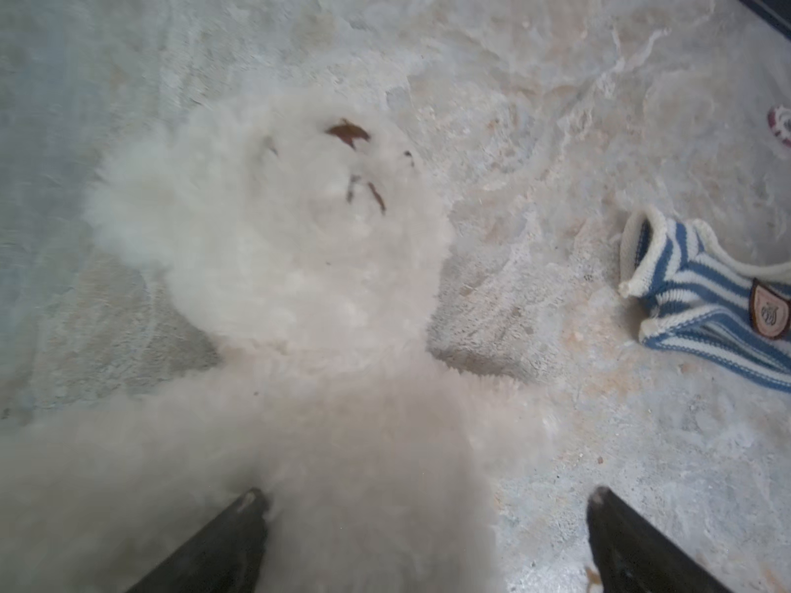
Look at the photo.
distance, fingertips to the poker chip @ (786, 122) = 44.1 centimetres
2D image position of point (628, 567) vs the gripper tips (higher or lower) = lower
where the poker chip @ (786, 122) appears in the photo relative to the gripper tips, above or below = above
